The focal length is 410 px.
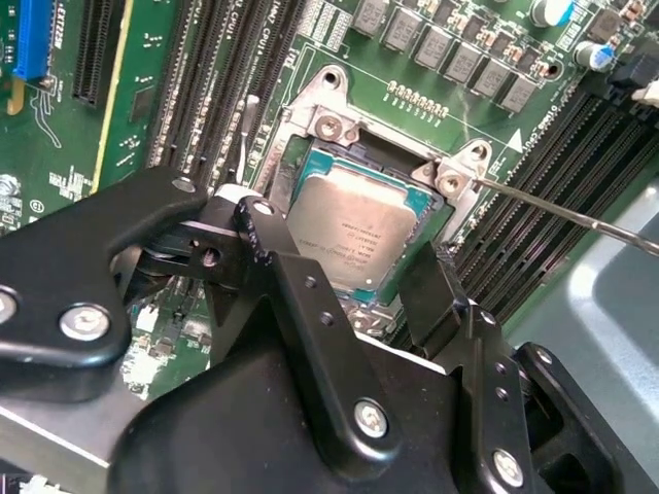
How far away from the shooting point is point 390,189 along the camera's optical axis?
141mm

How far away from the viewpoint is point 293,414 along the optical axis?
0.215ft

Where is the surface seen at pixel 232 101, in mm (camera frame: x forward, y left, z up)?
(131, 31, 46)

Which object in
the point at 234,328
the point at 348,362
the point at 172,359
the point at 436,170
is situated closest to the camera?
the point at 348,362

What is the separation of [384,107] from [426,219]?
0.142ft

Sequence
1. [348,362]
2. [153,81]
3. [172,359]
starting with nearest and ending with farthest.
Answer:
1. [348,362]
2. [153,81]
3. [172,359]

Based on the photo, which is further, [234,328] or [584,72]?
[584,72]

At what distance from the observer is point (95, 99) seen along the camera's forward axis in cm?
12.3

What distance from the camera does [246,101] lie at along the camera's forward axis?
0.132 metres

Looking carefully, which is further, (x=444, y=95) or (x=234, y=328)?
(x=444, y=95)

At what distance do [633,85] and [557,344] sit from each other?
0.095 m

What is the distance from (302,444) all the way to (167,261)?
60 mm

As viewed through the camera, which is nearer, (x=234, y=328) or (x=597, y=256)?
(x=234, y=328)

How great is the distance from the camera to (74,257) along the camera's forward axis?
6.8cm

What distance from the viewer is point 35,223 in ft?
0.235

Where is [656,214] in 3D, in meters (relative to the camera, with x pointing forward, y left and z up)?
(0.146, -0.119, 0.011)

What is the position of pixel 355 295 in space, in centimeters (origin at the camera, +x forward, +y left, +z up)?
(16.5, -1.1, -2.1)

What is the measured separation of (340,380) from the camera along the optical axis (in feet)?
0.216

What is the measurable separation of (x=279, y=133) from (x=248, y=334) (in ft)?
0.240

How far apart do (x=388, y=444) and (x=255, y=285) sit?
0.046 m

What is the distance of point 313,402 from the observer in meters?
0.065

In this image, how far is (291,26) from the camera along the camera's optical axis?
0.394 ft

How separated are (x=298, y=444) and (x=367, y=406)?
0.039ft
